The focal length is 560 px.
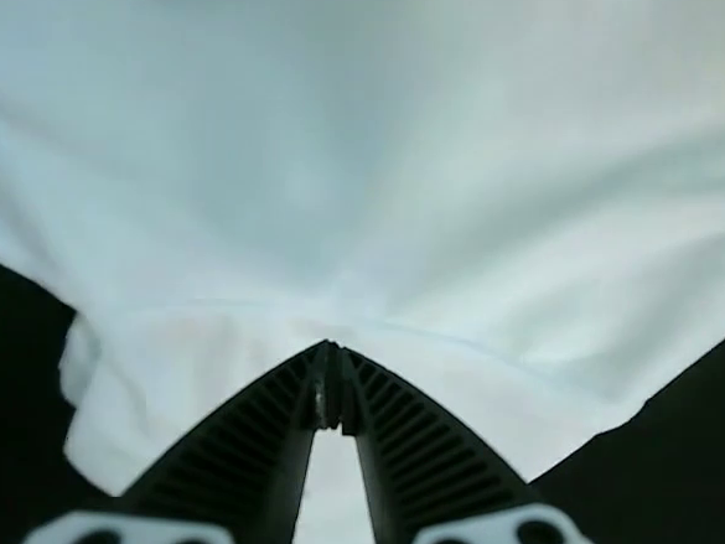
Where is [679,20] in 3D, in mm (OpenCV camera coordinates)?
(78, -62, 136)

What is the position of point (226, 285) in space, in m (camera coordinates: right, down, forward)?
(-0.038, 0.004, 0.155)

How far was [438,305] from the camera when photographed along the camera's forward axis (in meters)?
0.157

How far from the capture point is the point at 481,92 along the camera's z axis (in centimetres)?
14.4

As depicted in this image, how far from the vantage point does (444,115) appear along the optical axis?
144 millimetres

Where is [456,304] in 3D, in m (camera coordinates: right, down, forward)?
(0.027, 0.009, 0.156)

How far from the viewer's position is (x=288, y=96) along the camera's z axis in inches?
5.58

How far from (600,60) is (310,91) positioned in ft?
0.241

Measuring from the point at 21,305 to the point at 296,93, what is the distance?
0.097 metres

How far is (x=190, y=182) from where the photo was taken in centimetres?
14.9

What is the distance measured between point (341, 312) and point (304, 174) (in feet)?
0.129

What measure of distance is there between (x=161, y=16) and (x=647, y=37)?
11.9cm

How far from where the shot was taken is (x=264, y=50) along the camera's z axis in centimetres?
14.1

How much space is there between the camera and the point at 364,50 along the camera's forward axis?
0.453 ft

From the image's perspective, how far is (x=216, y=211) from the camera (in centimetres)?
15.2

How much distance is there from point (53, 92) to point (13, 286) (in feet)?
0.182

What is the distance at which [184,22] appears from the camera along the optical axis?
14.0 centimetres

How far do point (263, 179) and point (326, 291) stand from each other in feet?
0.114
